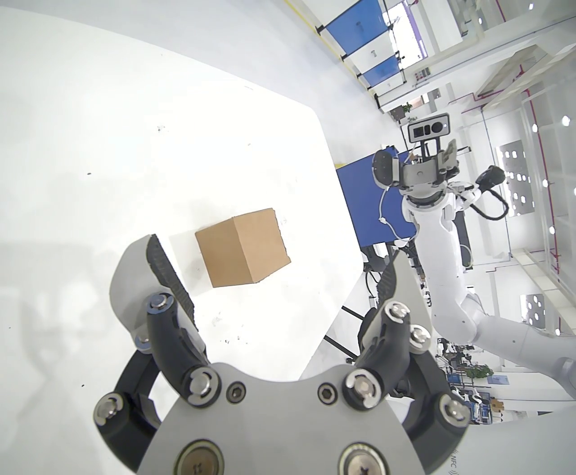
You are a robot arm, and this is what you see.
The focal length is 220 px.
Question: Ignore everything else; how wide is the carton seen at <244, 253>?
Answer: approx. 11.1 centimeters

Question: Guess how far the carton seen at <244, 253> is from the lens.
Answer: approx. 25.6 centimeters

